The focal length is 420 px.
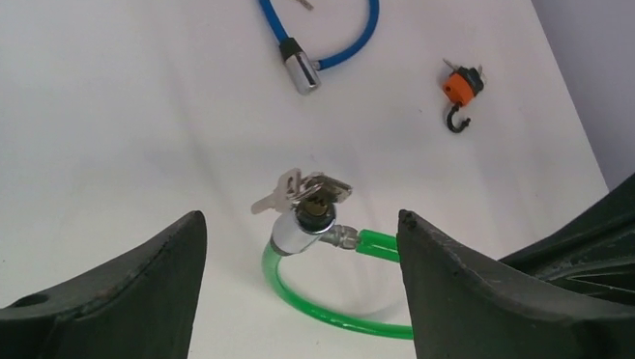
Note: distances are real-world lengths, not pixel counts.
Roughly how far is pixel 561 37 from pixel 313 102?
619mm

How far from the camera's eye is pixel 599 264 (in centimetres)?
20.5

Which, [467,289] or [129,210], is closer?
[467,289]

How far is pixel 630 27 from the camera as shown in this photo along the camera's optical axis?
71.2 cm

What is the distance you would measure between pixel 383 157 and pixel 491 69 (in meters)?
0.297

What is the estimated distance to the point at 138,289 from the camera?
0.088 meters

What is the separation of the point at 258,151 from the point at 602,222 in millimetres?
284

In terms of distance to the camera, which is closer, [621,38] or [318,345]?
[318,345]

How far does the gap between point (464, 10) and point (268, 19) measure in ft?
1.228

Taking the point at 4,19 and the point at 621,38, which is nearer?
the point at 4,19

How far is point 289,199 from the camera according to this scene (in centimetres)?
18.4

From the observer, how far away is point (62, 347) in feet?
0.200

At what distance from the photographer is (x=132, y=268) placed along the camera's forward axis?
0.092 metres

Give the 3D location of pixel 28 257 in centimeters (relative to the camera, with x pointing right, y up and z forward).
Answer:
(-20.6, -5.5, 28.8)

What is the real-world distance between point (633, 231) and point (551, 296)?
6.53 inches

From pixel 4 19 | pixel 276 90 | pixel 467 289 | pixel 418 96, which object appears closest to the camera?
pixel 467 289

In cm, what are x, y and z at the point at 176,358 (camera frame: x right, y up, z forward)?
(-3.9, -5.0, 11.4)

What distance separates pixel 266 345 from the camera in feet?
1.166

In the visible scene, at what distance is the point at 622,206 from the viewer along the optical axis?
20.7 centimetres

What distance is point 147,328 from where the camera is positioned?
3.66 inches

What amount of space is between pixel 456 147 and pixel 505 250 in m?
0.148

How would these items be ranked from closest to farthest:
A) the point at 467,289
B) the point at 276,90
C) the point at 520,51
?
the point at 467,289, the point at 276,90, the point at 520,51

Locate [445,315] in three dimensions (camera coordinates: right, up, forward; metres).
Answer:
(0.030, -0.032, 0.100)
